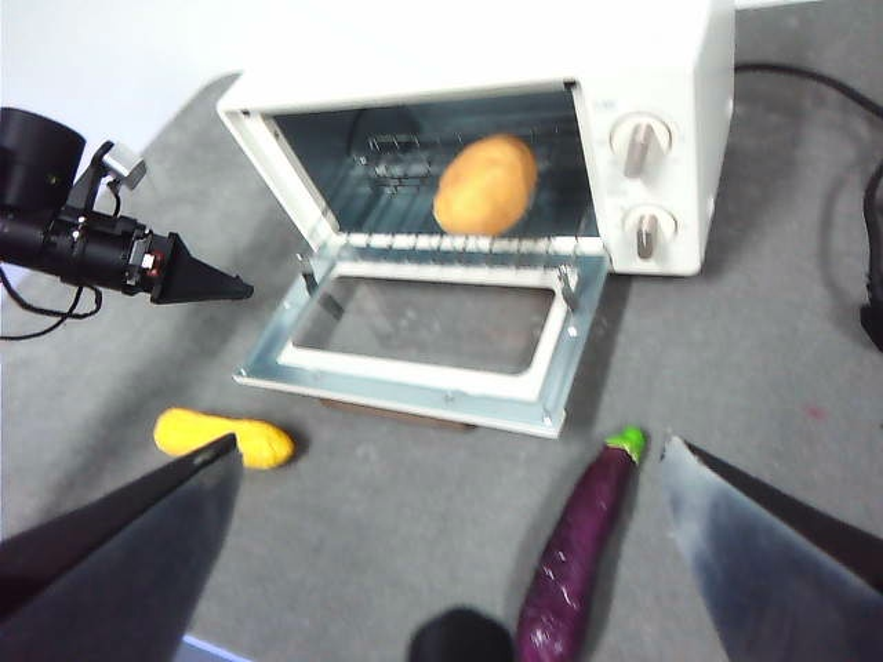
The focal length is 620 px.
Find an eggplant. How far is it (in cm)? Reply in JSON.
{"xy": [553, 621], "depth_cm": 34.2}
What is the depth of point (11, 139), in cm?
43.8
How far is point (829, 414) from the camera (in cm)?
40.1
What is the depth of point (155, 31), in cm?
96.3
